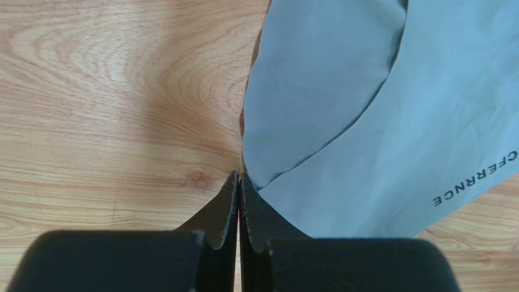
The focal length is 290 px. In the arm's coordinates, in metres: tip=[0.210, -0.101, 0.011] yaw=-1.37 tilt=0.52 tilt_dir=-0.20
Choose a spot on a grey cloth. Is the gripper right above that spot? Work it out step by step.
Grey cloth: pixel (384, 138)
Where the gripper would land: (236, 172)
Offset right in the image ≈ 0.086 m
Offset up in the image ≈ 0.013 m
Image right, in the arm's axes = (cos(yaw), sin(yaw)) = (cos(-1.37), sin(-1.37)) = (0.199, -0.980)
Image up, in the arm's axes = (-sin(yaw), cos(yaw)) = (0.980, 0.199)
Move = offset right * image right + offset up * image up = 0.086 * (0.199, -0.980) + 0.013 * (0.980, 0.199) = (0.030, -0.082) m
Goal = tip + move = (0.210, -0.101) + (0.030, -0.082) = (0.240, -0.183) m
Distance to move = sqrt(0.030^2 + (-0.082)^2) = 0.087 m
Lined up (within 0.02 m)? 0.087 >= 0.02, so no
